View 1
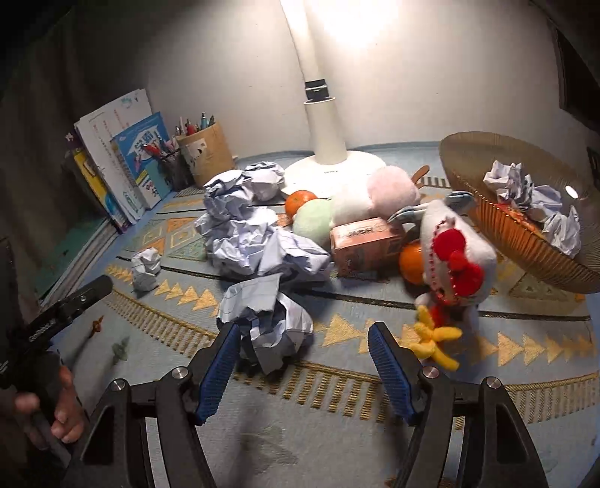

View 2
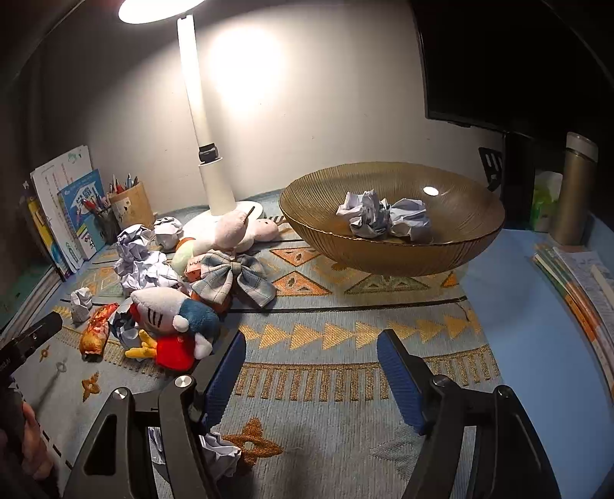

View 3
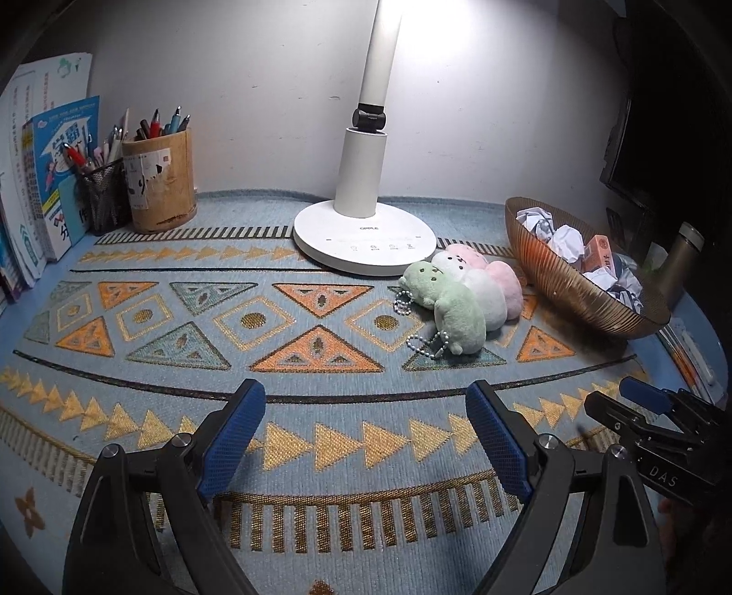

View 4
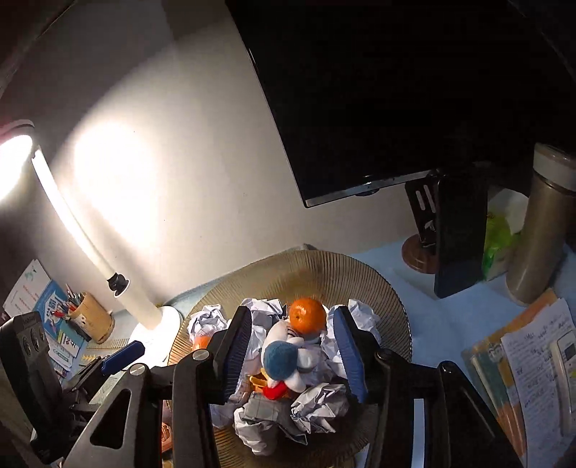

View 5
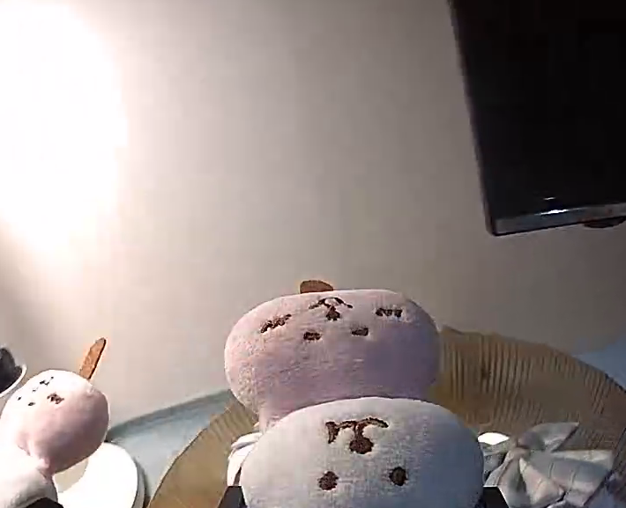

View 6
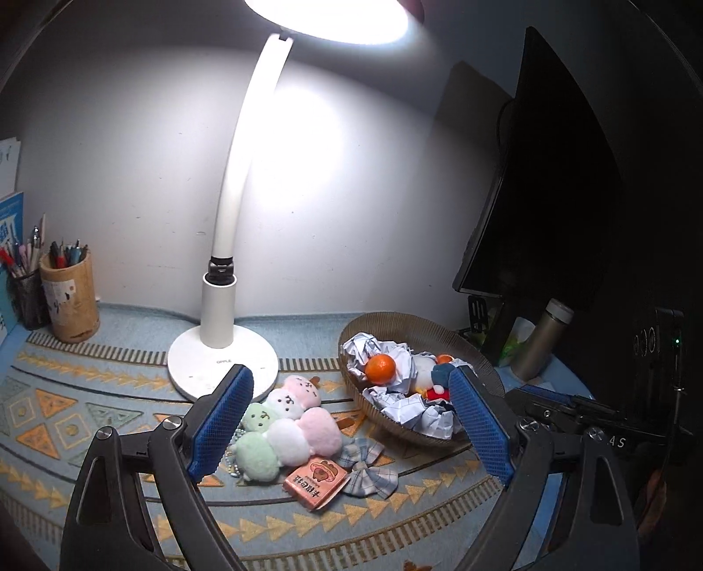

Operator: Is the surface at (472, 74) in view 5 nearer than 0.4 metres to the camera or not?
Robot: Yes
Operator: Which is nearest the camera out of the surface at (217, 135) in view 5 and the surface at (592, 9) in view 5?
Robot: It looks like the surface at (592, 9) in view 5 is nearer.
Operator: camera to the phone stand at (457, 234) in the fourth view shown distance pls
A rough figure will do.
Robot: 0.20 metres, roughly.
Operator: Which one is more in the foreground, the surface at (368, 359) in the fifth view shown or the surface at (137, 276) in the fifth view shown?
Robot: It's the surface at (368, 359) in the fifth view shown.
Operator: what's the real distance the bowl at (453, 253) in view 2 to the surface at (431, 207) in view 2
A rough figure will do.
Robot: I'd say 0.20 metres.
